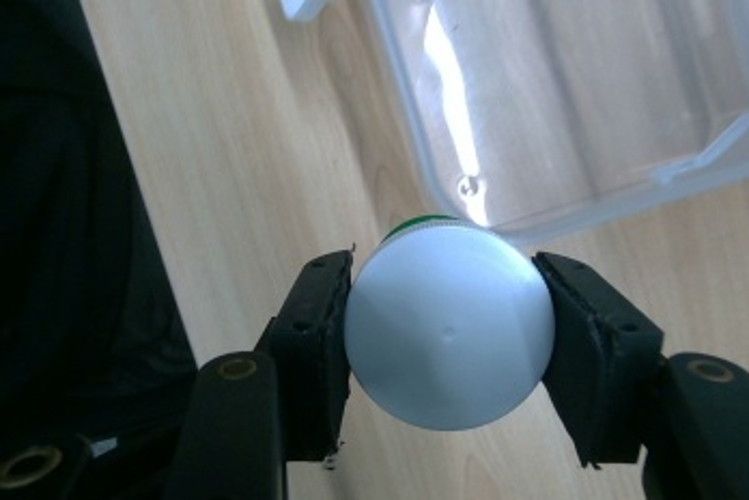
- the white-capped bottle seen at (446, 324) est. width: 39 mm
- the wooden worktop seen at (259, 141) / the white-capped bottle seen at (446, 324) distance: 219 mm
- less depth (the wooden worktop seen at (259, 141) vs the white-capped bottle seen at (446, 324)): The white-capped bottle
